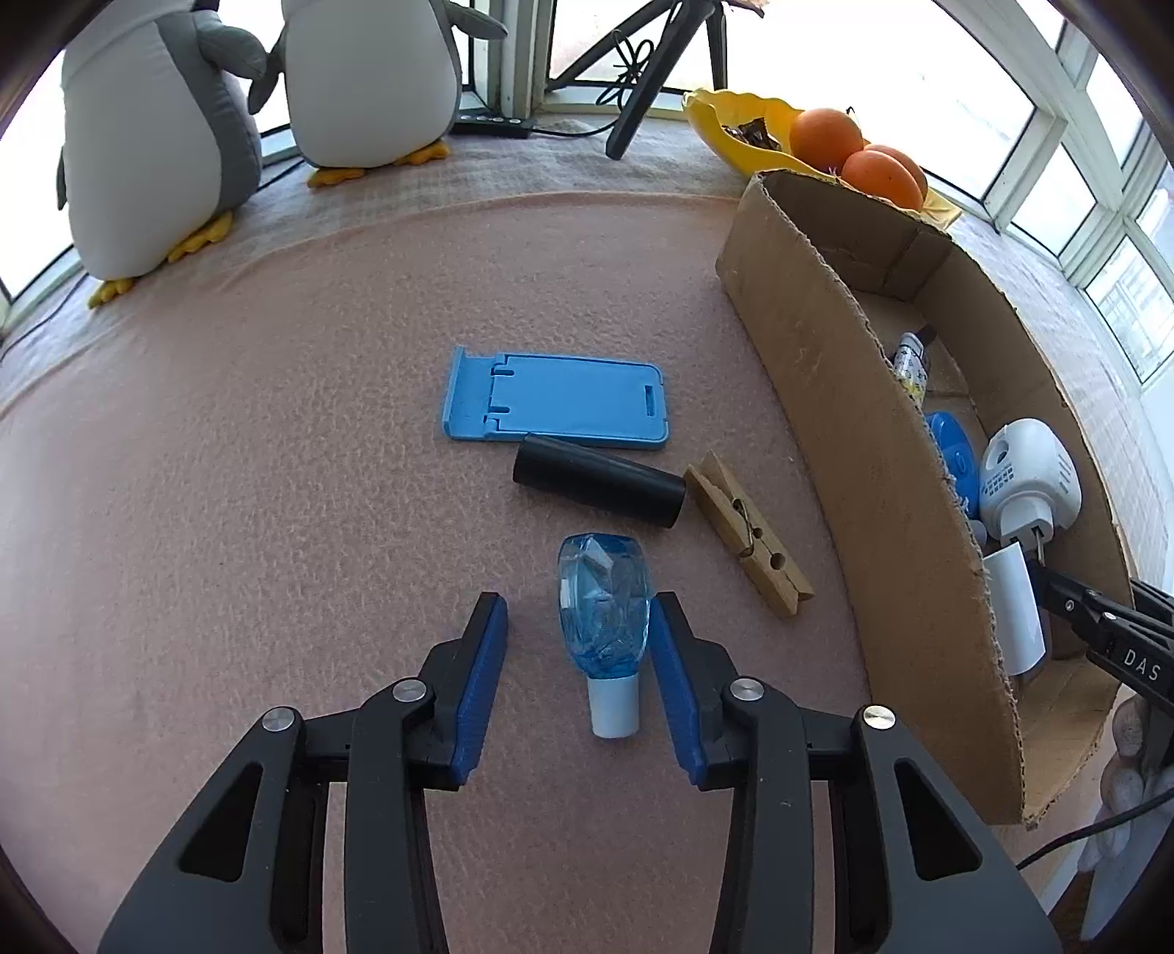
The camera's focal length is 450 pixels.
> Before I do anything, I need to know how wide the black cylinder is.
about 1.6 centimetres
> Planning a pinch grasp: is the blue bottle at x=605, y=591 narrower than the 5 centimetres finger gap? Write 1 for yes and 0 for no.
1
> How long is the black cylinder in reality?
about 5.1 centimetres
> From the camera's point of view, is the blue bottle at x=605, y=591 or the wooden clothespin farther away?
the wooden clothespin
